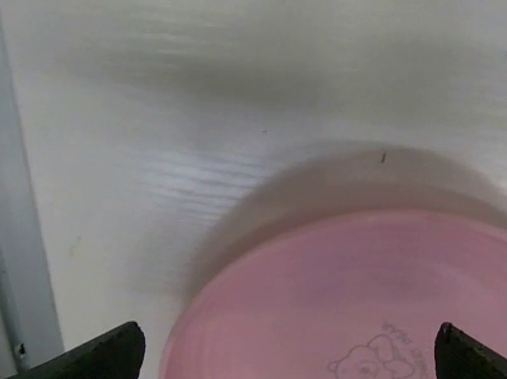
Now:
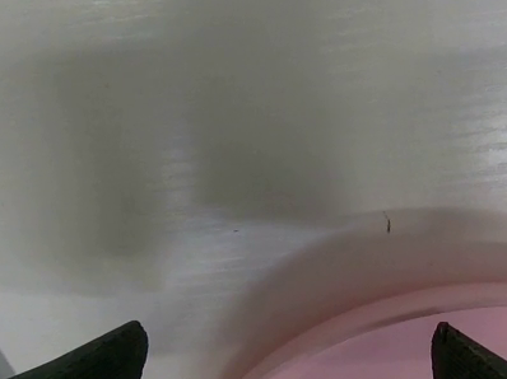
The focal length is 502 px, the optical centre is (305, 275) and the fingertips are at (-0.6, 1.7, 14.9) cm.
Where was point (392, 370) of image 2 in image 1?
[358, 291]
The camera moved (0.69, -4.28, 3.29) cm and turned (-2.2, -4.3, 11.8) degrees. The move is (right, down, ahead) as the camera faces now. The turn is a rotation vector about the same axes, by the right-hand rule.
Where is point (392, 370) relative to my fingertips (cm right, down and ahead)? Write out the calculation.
Match in image 1: (358, 291)
Lens distortion: small
With the camera's turn undone = (358, 291) rotated by (2.2, 4.3, -11.8) degrees = (396, 257)
Shift in y = 257 - 370 = -113 px
Pixels from centre = 257 - 275 = -18 px
Depth = (focal length * move down - pixels from centre * move ahead) / shift = (502 * (-4.28) - (-18) * 3.29) / (-113) = (-2148.56 - (-59.22)) / (-113) = -2089.34 / (-113) = 18.5 cm
Right of the camera = (x - centre x) * depth / focal length = (392 - 305) * 18.5 / 502 = 3.2 cm
Down from the camera = (y - centre y) * depth / focal length = (370 - 275) * 18.5 / 502 = 3.5 cm
Offset = (right, down, depth) - fingertips = (3.2, 3.5, 18.5) - (-0.6, 1.7, 14.9) = (3.8, 1.8, 3.6) cm
If I closed now, would that point be between the fingertips? no
